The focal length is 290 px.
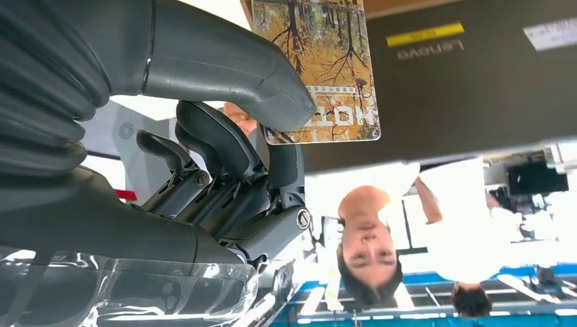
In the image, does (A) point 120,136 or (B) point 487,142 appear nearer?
(B) point 487,142

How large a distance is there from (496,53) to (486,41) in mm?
17

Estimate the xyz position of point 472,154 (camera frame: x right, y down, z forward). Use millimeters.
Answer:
(144, -10, 226)

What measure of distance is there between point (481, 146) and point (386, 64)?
119 millimetres

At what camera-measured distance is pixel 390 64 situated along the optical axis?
28.7 centimetres

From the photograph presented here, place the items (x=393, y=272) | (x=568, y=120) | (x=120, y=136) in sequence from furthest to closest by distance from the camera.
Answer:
(x=120, y=136) > (x=393, y=272) > (x=568, y=120)

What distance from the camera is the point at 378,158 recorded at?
242mm

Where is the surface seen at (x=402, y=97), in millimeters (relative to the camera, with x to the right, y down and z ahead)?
(104, -63, 265)

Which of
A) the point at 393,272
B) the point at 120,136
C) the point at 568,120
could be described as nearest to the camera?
the point at 568,120

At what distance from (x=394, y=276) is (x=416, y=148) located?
609 millimetres

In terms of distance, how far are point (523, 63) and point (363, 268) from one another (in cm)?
60.5

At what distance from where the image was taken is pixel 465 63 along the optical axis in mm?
267

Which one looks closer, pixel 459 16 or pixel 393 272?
pixel 459 16

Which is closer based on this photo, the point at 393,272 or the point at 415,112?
the point at 415,112

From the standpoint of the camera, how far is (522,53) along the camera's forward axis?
0.26 metres

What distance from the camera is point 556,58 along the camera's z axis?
0.25m

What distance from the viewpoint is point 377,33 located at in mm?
310

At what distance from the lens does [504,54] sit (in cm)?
26.1

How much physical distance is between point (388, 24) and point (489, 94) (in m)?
0.13

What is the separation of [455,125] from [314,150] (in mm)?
118

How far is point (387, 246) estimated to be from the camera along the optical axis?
767 mm

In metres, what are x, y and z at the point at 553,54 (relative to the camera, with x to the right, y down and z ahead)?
(0.228, -0.097, 0.249)

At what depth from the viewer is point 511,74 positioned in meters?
0.25
